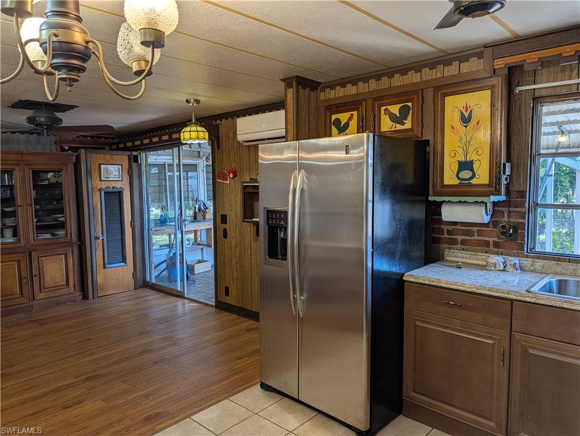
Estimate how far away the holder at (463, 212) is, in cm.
266.1
